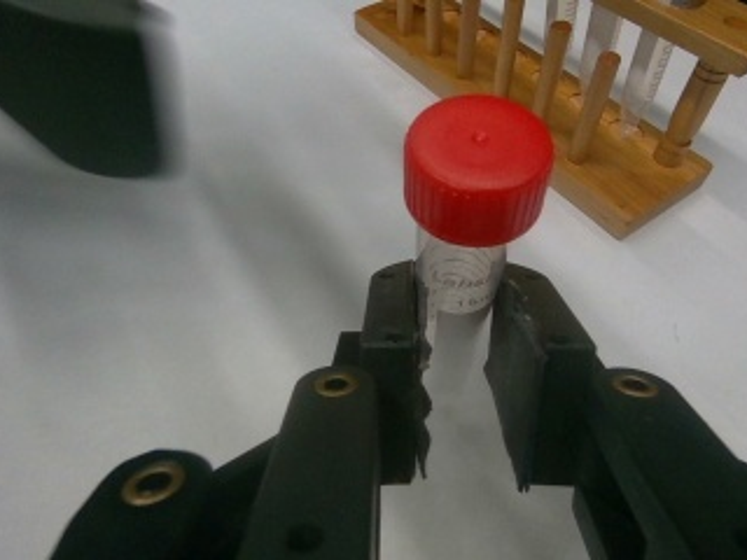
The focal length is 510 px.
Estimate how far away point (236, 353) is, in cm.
21.1
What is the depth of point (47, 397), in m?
0.197
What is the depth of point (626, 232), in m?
0.243
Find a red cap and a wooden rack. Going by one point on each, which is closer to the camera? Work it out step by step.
Red cap: pixel (479, 145), depth: about 5.7 cm
Wooden rack: pixel (624, 173), depth: about 25.4 cm
Depths: 5.7 < 25.4
Closer to the camera: red cap
